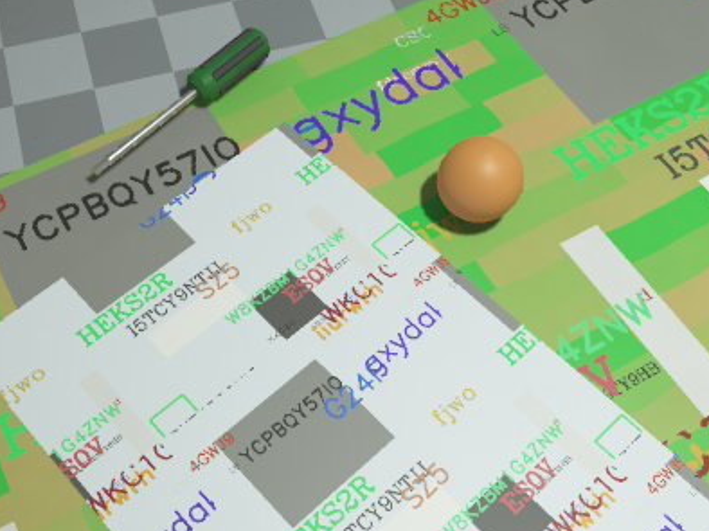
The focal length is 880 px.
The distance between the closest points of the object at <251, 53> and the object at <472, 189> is 12.5 cm.
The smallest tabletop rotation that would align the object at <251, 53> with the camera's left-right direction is 50°.
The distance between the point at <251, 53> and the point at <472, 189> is 15.5 cm.
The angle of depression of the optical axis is 58°.
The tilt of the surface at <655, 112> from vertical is 90°.
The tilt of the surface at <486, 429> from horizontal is 0°.
